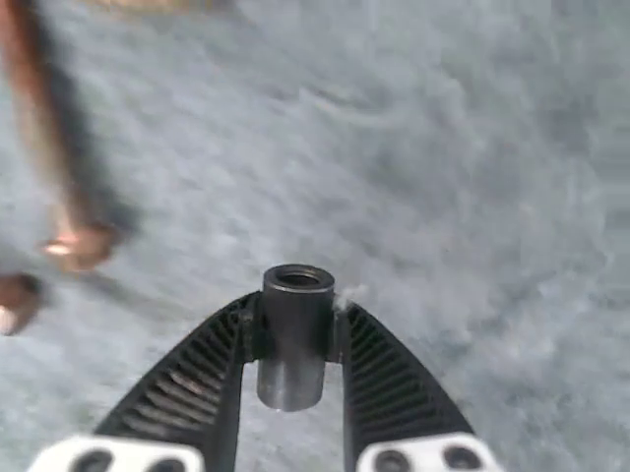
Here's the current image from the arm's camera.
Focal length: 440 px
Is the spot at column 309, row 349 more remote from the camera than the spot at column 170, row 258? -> No
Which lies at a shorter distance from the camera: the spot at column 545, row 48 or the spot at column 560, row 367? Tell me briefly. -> The spot at column 545, row 48, I think.
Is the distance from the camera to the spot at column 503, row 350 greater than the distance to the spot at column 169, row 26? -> Yes
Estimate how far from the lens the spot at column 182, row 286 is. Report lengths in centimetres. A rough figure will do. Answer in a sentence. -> It's roughly 15 centimeters from the lens.
